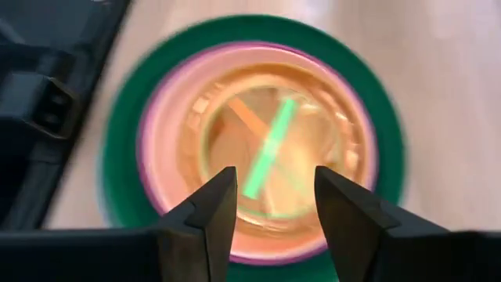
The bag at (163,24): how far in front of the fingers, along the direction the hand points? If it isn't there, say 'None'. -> None
